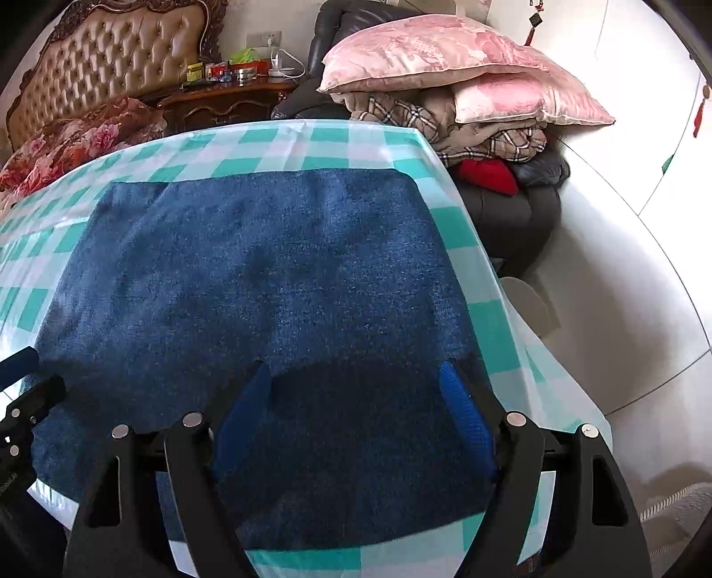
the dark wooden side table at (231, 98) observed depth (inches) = 30
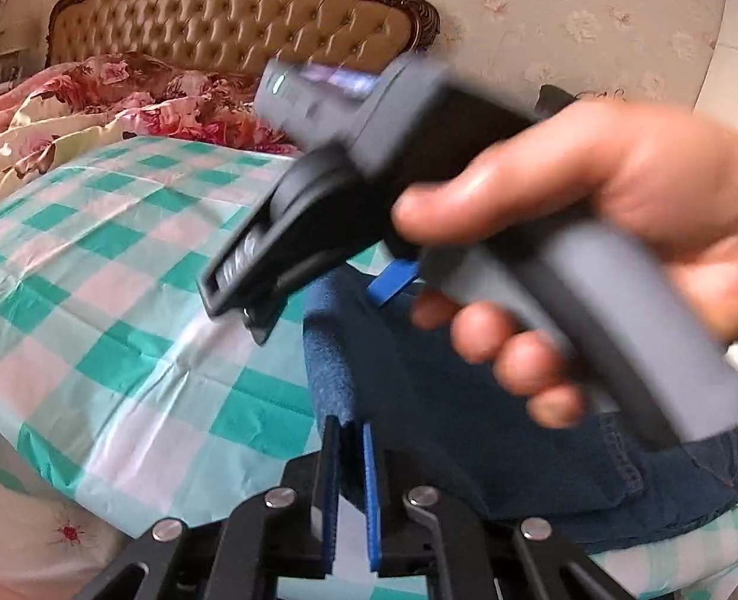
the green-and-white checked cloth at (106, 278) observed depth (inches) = 10
